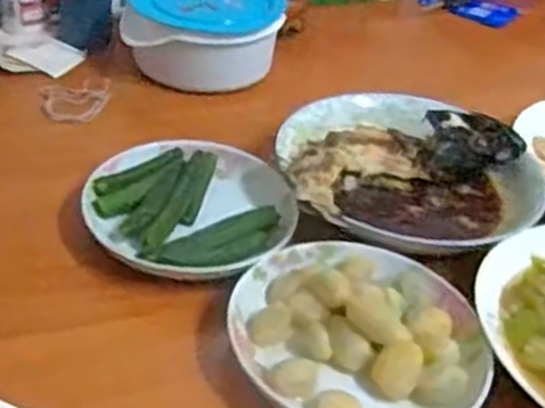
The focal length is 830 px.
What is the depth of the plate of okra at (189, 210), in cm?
61.2
